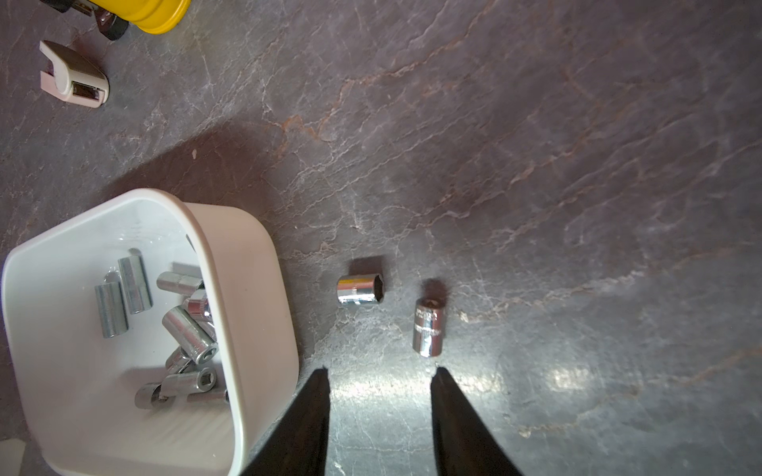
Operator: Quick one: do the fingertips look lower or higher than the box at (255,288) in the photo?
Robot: lower
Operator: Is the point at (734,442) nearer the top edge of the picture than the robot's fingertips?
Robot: no
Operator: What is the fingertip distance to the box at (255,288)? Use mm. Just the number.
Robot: 98
